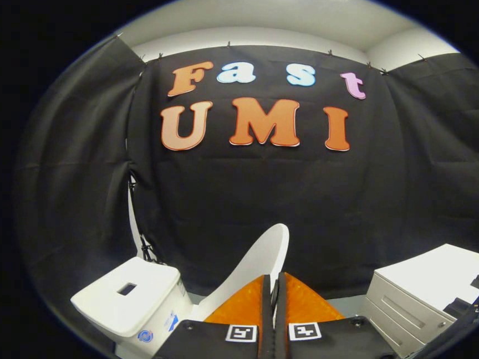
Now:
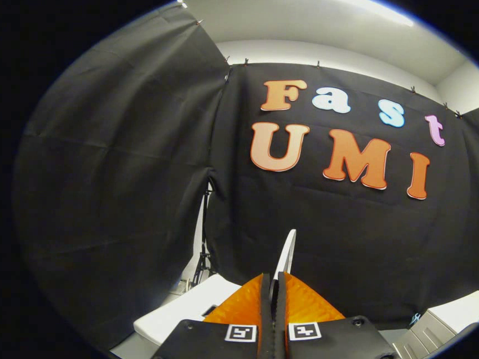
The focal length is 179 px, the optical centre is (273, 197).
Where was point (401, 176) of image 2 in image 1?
[317, 131]
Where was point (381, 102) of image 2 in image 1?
[290, 67]
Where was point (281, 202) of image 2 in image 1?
[196, 178]
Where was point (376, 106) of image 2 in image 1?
[283, 70]
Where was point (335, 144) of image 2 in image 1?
[239, 111]
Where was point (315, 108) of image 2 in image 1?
[220, 84]
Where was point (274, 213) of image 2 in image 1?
[193, 191]
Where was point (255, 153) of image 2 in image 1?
[165, 137]
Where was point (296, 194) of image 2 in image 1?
[208, 168]
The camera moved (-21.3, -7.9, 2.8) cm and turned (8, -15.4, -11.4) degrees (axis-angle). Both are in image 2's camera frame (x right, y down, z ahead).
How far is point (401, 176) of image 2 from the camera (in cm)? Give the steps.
In image 1: (317, 131)
Lens distortion: too large to triangulate
Depth by eye ≈ 89.5 cm
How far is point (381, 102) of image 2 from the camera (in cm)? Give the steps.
In image 1: (290, 67)
Lens distortion: too large to triangulate
Depth by eye ≈ 89.4 cm
